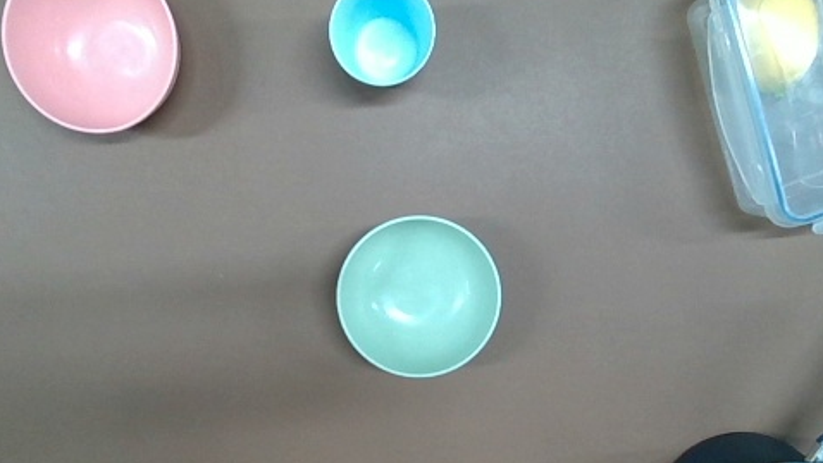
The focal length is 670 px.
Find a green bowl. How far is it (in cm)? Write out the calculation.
Pixel: (420, 290)
Endpoints: (338, 296), (500, 296)
Size in pixels = 500 - 338 = 162 px
True size ~ 13.7 cm
Depth = focal length * true size / size in pixels = 670 * 13.7 / 162 = 56.7 cm
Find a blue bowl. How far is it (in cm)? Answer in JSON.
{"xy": [381, 19], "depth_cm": 54.1}
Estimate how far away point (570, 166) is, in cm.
57.5
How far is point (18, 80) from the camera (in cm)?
50.2
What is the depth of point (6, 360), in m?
0.615
